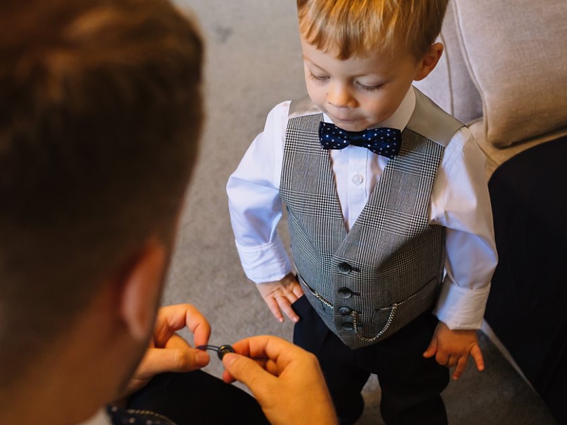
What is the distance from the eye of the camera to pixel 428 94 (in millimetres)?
1578

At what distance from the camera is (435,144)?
98 centimetres

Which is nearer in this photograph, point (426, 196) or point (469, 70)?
point (426, 196)

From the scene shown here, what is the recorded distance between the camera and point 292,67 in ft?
7.99

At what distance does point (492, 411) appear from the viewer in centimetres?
153

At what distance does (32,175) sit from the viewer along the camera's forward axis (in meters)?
0.42

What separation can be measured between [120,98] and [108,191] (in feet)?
0.19

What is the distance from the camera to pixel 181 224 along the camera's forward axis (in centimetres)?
200

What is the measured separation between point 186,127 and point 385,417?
0.99 meters

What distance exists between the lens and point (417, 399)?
124 centimetres

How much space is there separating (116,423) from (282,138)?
19.7 inches

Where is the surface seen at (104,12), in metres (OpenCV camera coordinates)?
(-0.11, -0.12, 0.44)

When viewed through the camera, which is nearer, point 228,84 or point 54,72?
point 54,72

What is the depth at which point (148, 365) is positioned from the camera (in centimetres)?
94

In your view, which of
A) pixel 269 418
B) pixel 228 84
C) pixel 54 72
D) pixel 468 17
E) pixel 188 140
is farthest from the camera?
pixel 228 84

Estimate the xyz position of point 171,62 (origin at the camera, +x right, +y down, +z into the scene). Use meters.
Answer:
(-0.07, -0.10, 0.46)

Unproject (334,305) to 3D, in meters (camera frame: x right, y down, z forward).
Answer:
(0.08, 0.15, 1.11)

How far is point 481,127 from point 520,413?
2.07 feet

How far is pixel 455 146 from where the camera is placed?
0.98 metres

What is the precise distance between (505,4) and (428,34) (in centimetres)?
58

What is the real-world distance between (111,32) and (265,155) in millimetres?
642

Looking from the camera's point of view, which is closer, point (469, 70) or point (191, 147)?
point (191, 147)

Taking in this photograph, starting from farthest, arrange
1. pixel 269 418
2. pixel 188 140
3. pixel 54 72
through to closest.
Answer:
pixel 269 418
pixel 188 140
pixel 54 72
